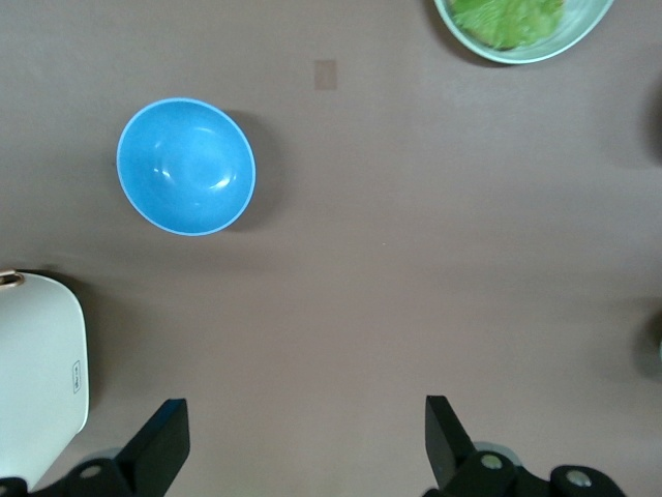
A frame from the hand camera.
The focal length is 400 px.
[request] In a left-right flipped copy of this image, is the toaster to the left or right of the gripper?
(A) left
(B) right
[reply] (B) right
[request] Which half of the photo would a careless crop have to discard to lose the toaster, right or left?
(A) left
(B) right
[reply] (A) left
